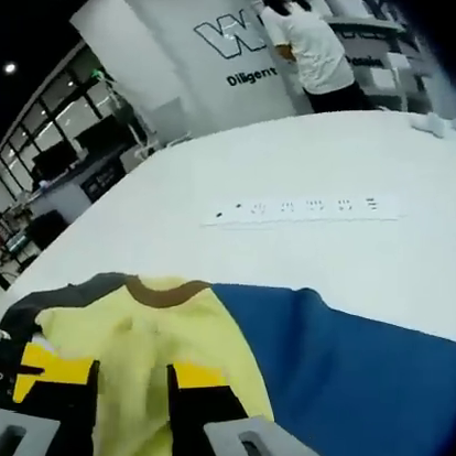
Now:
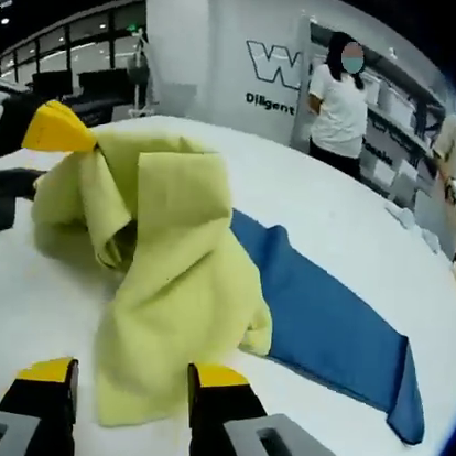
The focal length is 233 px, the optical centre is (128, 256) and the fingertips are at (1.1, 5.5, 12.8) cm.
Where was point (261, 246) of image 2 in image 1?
[286, 333]
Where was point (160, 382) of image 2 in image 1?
out of view
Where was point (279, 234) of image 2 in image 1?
[308, 299]
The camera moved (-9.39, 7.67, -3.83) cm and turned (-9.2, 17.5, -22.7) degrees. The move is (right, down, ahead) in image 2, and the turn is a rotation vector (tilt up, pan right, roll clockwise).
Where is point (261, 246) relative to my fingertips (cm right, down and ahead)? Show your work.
In image 1: (286, 333)
Lens distortion: large, but it has little effect on this depth
Corrected for the turn = (286, 333) rotated by (9.2, -17.5, 22.7) degrees = (167, 320)
Parallax in x = 167 - 261 = -94 px
Pixels from centre = 167 - 128 = 39 px
Depth = (focal length × move right - pixels from centre × move ahead) / parallax = (233 × (-9.39) - 39 × (-3.83)) / (-94) = (-2187.87 - (-149.37)) / (-94) = -2038.5 / (-94) = 21.7 cm
Right of the camera ≈ 14.0 cm
Down from the camera ≈ -1.1 cm
From the fingertips = (right, down, depth) - fingertips = (14.0, -1.1, 21.7) - (1.1, 5.5, 12.8) = (12.9, -6.6, 8.9) cm
If I closed now, would that point be between the fingertips? no
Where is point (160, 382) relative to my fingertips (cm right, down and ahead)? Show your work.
In image 1: out of view, so can't triangulate
Estimated depth ≈ 12.0 cm
Right of the camera ≈ 1.8 cm
Down from the camera ≈ 7.3 cm
From the fingertips = (right, down, depth) - fingertips = (1.8, 7.3, 12.0) - (1.1, 5.5, 12.8) = (0.7, 1.8, -0.8) cm
If I closed now, would that point be between the fingertips? no
